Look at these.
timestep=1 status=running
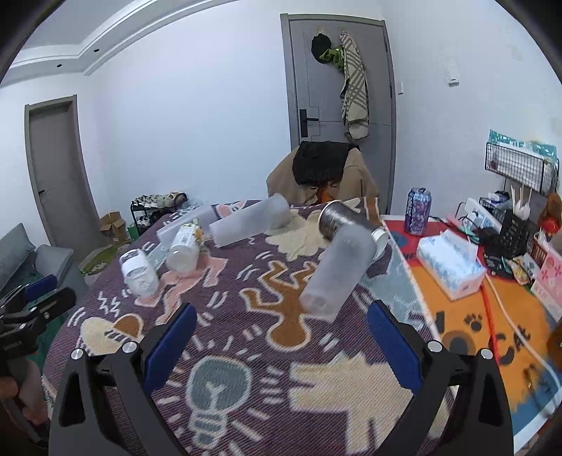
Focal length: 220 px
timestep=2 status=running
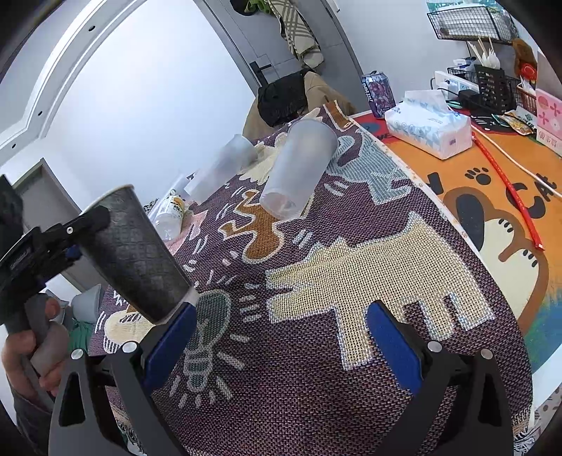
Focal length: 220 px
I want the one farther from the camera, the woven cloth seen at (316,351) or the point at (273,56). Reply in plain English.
That would be the point at (273,56).
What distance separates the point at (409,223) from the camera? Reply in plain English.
Around 18.9 centimeters.
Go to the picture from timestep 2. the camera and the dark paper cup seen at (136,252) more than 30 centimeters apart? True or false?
false
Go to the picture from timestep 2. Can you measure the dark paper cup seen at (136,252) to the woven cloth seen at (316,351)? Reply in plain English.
~17.3 centimeters
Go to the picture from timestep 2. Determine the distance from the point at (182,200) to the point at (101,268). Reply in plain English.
Just about 38.0 centimeters.
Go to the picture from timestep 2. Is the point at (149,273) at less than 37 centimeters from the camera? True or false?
true
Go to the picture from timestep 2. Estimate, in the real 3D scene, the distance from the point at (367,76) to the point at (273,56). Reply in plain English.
The distance is about 139.3 centimeters.
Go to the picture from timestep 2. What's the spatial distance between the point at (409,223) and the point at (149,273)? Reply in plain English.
They're about 25.1 centimeters apart.
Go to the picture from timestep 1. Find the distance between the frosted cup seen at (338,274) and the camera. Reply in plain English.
30.1 centimeters.
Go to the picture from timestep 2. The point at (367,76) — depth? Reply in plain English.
Around 35.2 centimeters.
